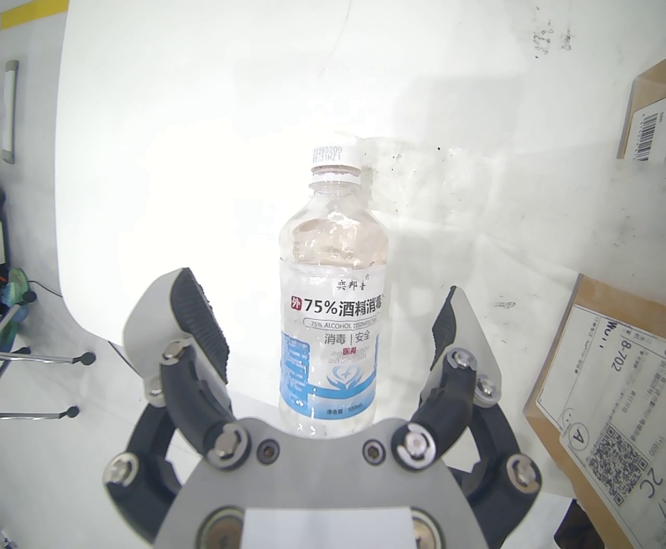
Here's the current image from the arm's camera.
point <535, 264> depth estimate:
155 mm
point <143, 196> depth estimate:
215 mm
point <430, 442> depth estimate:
55 mm
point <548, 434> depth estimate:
142 mm
